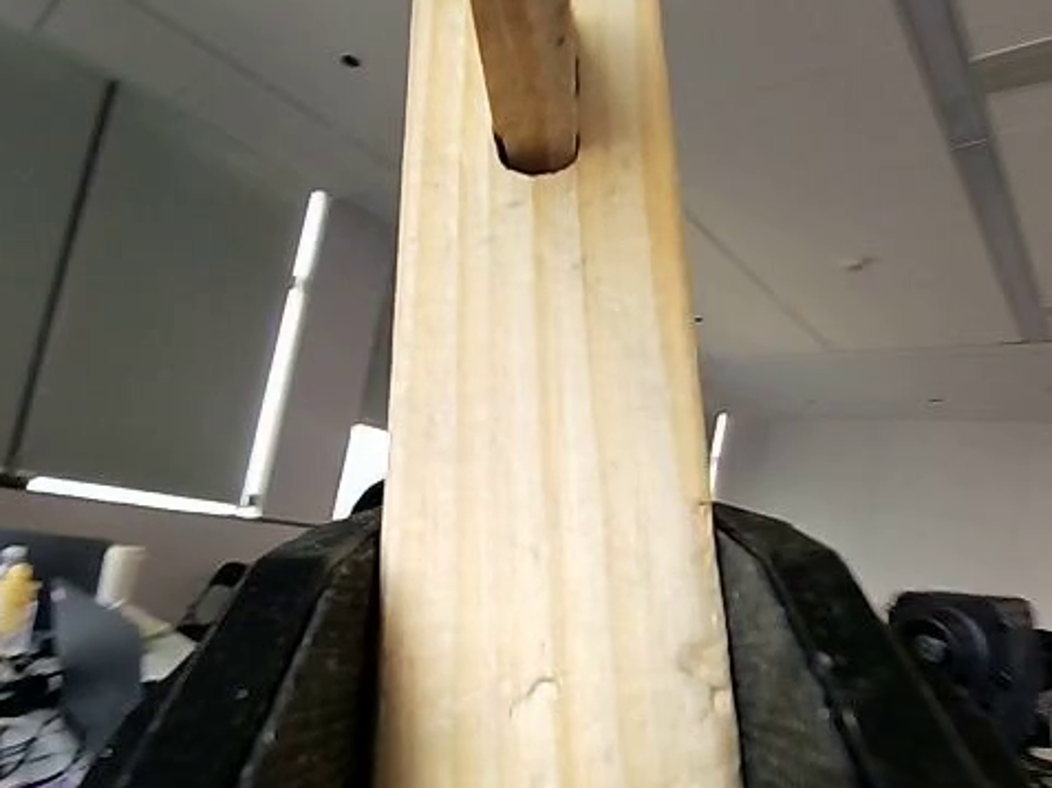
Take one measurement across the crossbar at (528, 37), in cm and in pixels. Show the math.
Actual span ≈ 1.2 cm
Edges: (477, 43), (576, 33)
Span in pixels = √((576 - 477)² + (43 - 33)²) = 100 px
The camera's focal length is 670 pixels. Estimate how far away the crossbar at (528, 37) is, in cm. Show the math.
Distance from the camera = focal length × actual span / span in pixels = 670 × 1.2 / 100 = 8.0 cm
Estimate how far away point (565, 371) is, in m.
0.086
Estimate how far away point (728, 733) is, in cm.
7.2
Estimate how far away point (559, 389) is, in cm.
8.5
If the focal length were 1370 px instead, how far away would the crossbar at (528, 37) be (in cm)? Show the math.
Distance from the camera = focal length × actual span / span in pixels = 1370 × 1.2 / 100 = 16.4 cm
